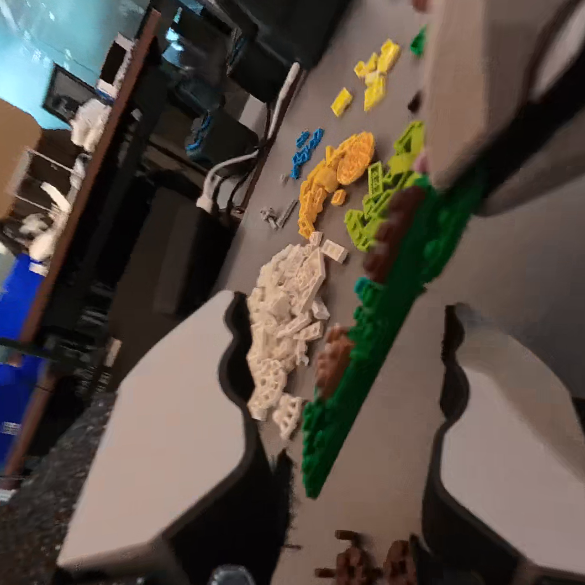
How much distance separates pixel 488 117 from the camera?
0.261 ft

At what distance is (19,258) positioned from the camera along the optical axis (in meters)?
1.811

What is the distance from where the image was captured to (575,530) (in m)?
0.058

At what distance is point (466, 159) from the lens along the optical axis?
8.7cm

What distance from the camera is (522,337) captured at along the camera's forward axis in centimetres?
13.0

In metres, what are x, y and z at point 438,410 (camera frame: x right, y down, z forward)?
(0.052, 0.042, 0.147)

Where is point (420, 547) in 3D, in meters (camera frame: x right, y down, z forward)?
(0.042, 0.082, 0.130)

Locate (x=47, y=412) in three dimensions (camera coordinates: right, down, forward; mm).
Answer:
(-817, 427, 1600)

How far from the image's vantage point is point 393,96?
270 mm

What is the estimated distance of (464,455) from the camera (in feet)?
0.234

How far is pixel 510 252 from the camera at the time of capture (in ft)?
0.486

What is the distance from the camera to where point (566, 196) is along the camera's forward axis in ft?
0.450

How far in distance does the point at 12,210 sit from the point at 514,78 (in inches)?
66.04
